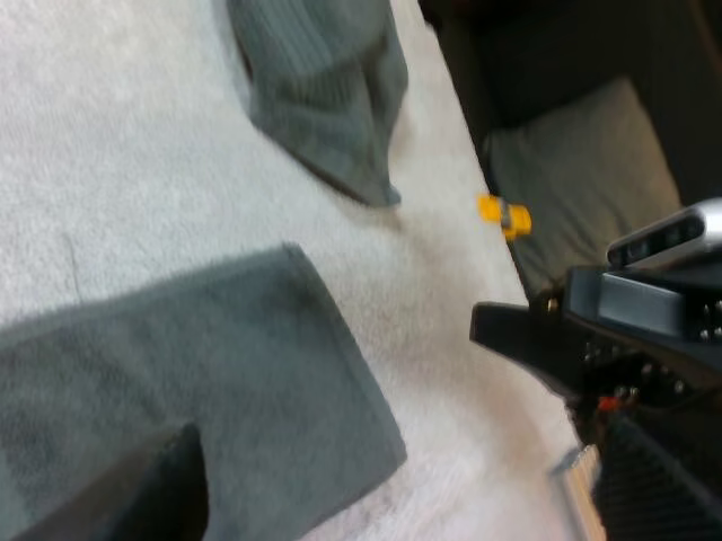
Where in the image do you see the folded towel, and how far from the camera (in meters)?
[204, 384], 0.339 meters

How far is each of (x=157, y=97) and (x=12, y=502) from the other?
0.216 m

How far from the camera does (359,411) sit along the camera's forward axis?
0.412 m

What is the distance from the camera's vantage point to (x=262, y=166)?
423mm

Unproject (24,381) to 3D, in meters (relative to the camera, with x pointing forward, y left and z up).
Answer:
(0.272, 0.138, -0.039)

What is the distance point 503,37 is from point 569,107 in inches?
7.51

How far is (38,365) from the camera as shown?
278mm

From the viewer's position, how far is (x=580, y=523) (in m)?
0.591

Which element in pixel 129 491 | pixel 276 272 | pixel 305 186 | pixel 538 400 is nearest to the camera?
pixel 129 491

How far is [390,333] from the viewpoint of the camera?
473 mm

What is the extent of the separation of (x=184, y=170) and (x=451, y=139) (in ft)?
1.114

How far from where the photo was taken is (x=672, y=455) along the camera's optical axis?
0.268 ft

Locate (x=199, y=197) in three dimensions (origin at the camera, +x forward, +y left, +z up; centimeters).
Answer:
(37.3, 9.6, 4.6)

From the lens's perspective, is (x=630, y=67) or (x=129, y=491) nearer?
(x=129, y=491)

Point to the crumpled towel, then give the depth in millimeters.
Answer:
[328,91], 432 millimeters

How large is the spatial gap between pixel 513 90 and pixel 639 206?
33.1cm

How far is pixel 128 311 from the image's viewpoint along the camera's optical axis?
0.318 m

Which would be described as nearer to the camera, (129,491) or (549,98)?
(129,491)

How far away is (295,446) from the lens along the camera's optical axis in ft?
1.216
